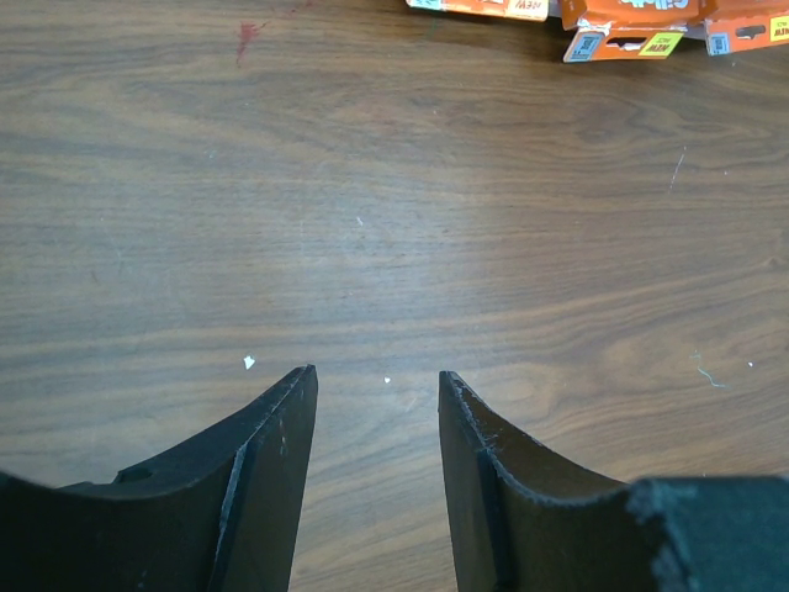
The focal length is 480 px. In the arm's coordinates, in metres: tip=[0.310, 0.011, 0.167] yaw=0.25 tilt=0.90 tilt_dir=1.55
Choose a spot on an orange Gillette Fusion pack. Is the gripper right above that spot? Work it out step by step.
Orange Gillette Fusion pack: pixel (618, 30)
Spot straight below the gripper: (303, 343)
Offset right in the picture ≈ 0.198 m
Offset up in the picture ≈ 0.207 m
Picture right, in the arm's axes = (cos(yaw), sin(yaw)) = (cos(0.25), sin(0.25)) = (0.969, 0.247)
Picture up, in the arm's axes = (-sin(yaw), cos(yaw)) = (-0.247, 0.969)
Move = offset right × picture right + offset up × picture up = 0.198 × (0.969, 0.247) + 0.207 × (-0.247, 0.969) = (0.141, 0.249) m
Target = tip + move = (0.310, 0.011) + (0.141, 0.249) = (0.451, 0.260) m
Distance to move = √(0.141² + 0.249²) = 0.286 m
Lined up (within 0.02 m)? 0.286 ≥ 0.02, so no
